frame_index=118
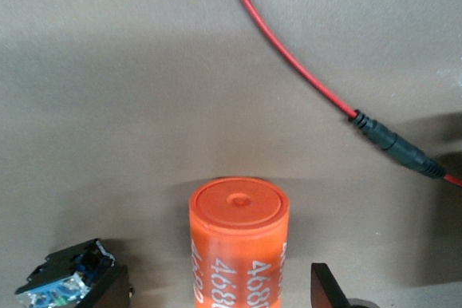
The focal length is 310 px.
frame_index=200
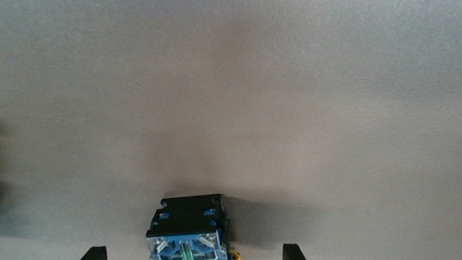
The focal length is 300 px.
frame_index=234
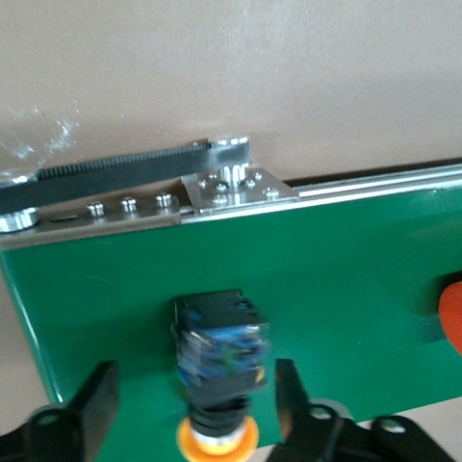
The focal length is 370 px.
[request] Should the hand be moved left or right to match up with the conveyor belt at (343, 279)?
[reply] right
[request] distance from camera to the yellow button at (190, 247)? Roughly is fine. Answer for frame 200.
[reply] 0.14 m
